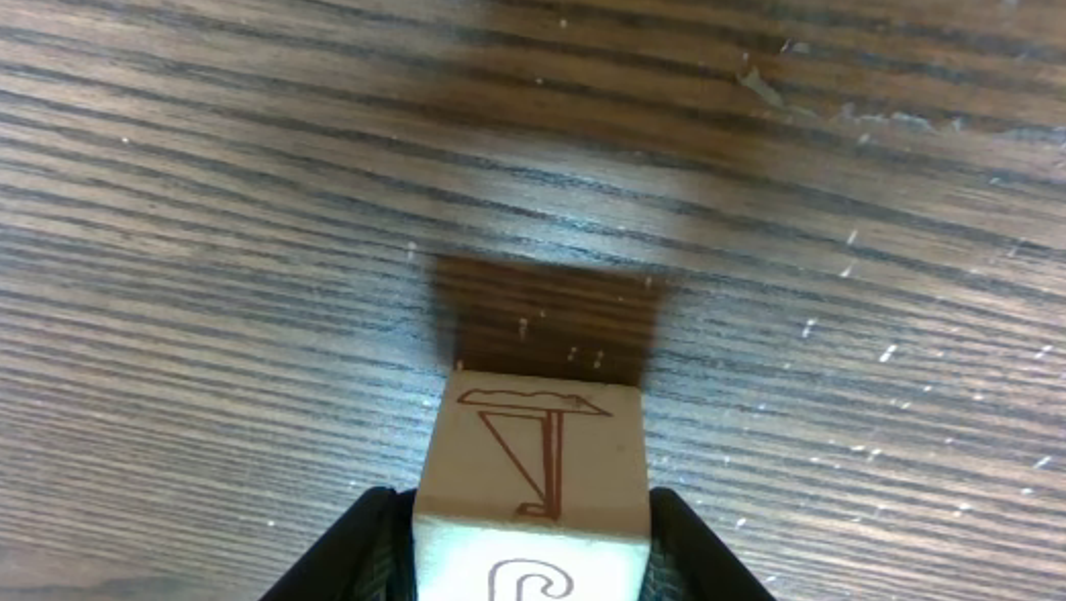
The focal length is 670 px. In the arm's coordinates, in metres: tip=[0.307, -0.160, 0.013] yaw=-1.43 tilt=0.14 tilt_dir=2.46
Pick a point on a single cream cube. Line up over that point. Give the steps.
Single cream cube: at (534, 458)
Going straight down, the gripper lands at: (498, 526)
Gap right in the picture: about 0.005 m
Gap up in the picture: about 0.011 m
Picture right, in the arm's axes = (cos(yaw), sin(yaw)) = (cos(-1.43), sin(-1.43)) = (0.140, -0.990)
Picture up, in the arm's axes = (-sin(yaw), cos(yaw)) = (0.990, 0.140)
Move = gap right * picture right + gap up * picture up = 0.005 * (0.140, -0.990) + 0.011 * (0.990, 0.140) = (0.012, -0.003) m
Target = tip + move = (0.307, -0.160) + (0.012, -0.003) = (0.319, -0.163) m
Length of the move = sqrt(0.012^2 + (-0.003)^2) = 0.012 m
Already lined up (within 0.02 m)? 0.012 < 0.02, so yes
